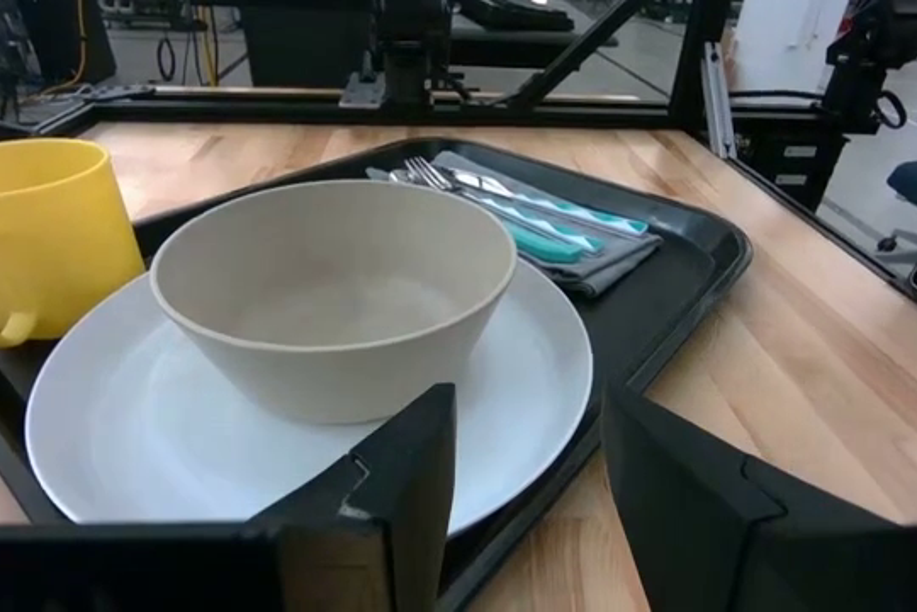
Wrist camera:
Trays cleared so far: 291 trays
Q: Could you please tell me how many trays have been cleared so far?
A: So far, 291 trays have been cleared.
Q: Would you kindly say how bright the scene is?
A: Well lit, with soft indoor light.
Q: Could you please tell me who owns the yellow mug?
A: I'm sorry, but the photo can't show who owns the mug.
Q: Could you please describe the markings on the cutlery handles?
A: The handles have a teal and white pattern of repeating angular shapes.
Q: If you want to line up with the napkin at x=612, y=264, is it a left or a right move?
A: right
